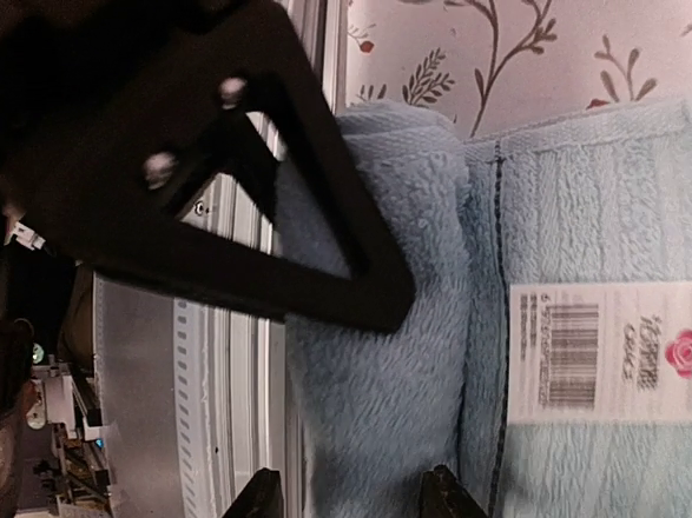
(1) Determine how far the end effector tips are from the towel at (376, 394). [meters]
Solution: Around 0.025 m, I'd say.
